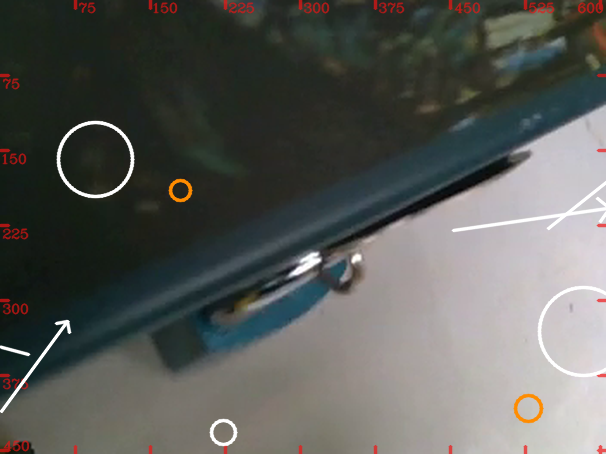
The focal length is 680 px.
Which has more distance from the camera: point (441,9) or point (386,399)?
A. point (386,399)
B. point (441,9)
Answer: A. point (386,399)
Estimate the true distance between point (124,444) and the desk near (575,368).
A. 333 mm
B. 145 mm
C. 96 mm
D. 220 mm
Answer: C. 96 mm
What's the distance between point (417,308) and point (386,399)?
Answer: 19 mm
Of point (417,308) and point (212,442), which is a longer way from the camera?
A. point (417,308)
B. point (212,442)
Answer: A. point (417,308)
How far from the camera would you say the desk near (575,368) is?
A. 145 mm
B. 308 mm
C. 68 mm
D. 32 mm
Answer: A. 145 mm
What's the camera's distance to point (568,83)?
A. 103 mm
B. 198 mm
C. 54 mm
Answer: C. 54 mm
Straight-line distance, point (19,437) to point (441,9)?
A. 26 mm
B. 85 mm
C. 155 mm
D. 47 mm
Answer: B. 85 mm
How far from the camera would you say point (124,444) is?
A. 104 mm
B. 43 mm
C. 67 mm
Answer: A. 104 mm
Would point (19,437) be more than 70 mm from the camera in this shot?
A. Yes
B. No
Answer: A. Yes
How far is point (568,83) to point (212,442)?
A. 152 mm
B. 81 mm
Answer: B. 81 mm
